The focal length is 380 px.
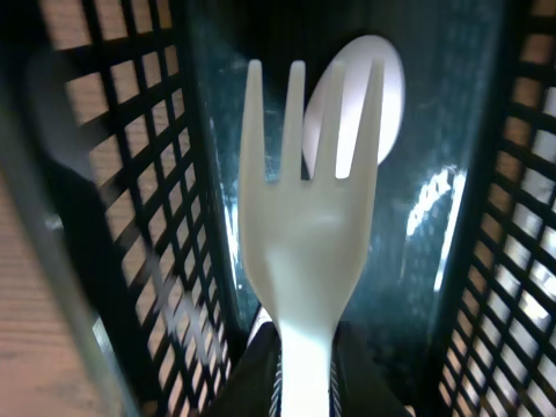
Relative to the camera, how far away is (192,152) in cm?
12.6

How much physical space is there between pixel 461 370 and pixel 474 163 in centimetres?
9.3

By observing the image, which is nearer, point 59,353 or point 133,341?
point 133,341

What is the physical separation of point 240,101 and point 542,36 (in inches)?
3.74

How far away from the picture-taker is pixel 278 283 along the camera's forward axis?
0.293 ft

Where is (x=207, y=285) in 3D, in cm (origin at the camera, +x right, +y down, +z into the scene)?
(-2.6, 2.9, 14.2)

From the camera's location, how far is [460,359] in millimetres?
165

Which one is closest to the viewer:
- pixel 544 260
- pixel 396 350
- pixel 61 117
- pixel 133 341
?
pixel 61 117

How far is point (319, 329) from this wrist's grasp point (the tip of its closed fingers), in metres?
0.008

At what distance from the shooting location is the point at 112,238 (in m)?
0.080

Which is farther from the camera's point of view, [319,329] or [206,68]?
[206,68]

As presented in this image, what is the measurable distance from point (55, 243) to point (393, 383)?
0.662 ft

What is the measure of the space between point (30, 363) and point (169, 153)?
17.7cm

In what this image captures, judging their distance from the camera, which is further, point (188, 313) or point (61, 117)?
point (188, 313)

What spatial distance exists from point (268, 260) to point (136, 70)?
0.053m

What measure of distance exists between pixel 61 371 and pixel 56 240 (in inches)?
7.51

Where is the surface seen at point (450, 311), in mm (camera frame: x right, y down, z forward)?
(82, 49, 175)

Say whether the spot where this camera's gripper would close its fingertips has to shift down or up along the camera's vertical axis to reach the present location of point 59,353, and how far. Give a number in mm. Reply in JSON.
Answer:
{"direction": "down", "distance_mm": 44}

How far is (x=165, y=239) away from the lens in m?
0.105

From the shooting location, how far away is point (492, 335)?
0.456ft

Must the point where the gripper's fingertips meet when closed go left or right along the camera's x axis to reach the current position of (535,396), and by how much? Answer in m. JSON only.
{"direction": "right", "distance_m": 0.079}

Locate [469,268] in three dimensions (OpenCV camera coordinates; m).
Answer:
(0.081, 0.025, 0.155)

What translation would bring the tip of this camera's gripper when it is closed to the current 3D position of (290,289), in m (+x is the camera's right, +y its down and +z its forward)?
(-0.001, -0.015, -0.006)

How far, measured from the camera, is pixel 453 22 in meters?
0.120

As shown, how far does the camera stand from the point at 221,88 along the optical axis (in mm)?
132

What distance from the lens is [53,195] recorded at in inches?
2.47

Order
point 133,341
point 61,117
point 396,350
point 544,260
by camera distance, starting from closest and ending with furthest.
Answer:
1. point 61,117
2. point 133,341
3. point 544,260
4. point 396,350
